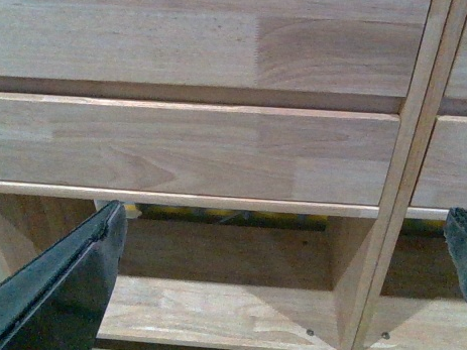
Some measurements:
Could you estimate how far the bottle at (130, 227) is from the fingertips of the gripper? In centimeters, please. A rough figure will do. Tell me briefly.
I can't see the bottle here.
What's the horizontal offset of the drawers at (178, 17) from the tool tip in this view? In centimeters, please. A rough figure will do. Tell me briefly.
8cm left.
